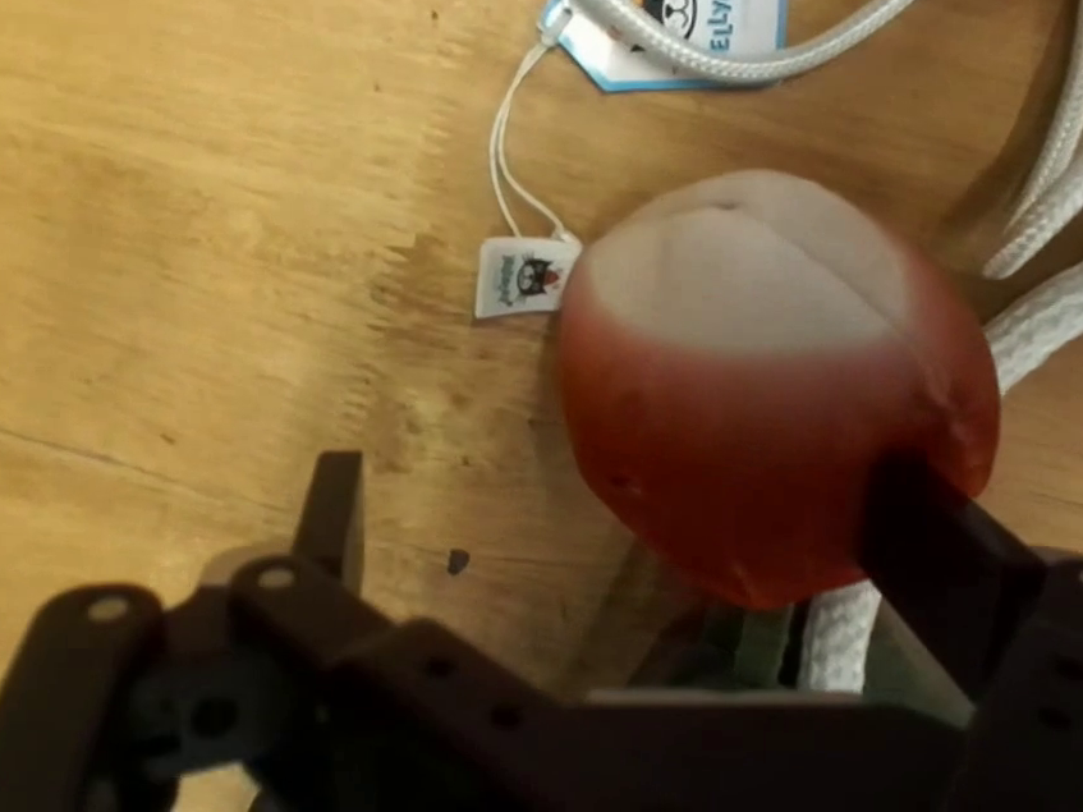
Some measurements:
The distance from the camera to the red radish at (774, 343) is 15 cm.
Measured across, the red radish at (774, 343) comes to 7 cm.
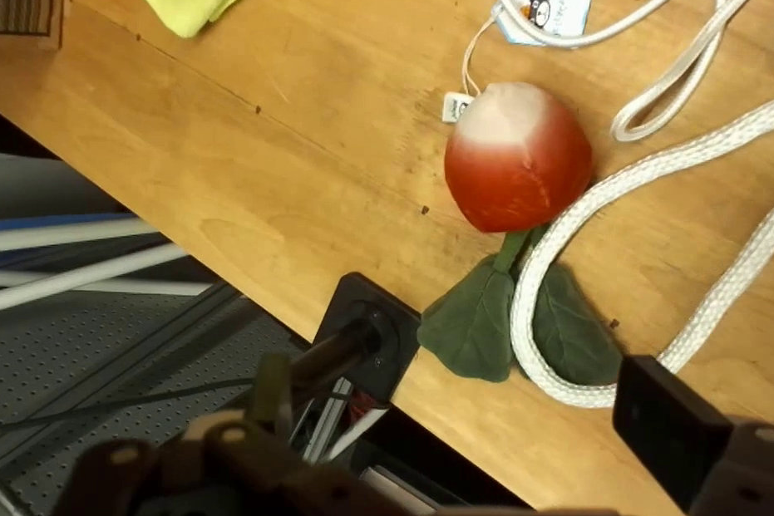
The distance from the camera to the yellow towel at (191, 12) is 44 cm.
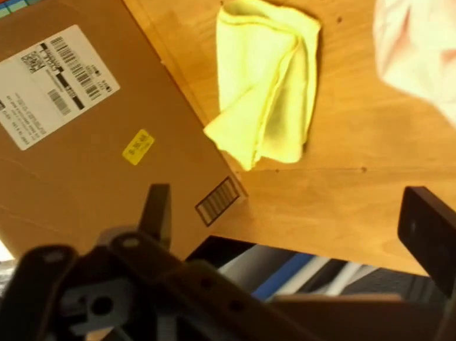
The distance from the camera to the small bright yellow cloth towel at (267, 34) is 44 cm.
